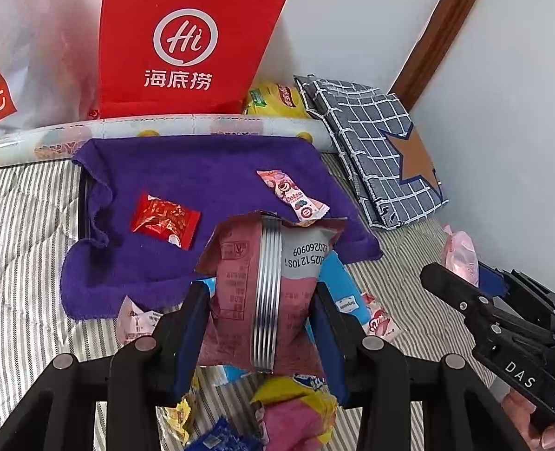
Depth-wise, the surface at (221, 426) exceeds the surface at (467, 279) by 3.4 centimetres.
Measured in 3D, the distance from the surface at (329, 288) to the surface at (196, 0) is 35.7 centimetres.
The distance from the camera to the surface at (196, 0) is 25.2 centimetres.
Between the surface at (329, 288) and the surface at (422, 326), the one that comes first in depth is the surface at (329, 288).
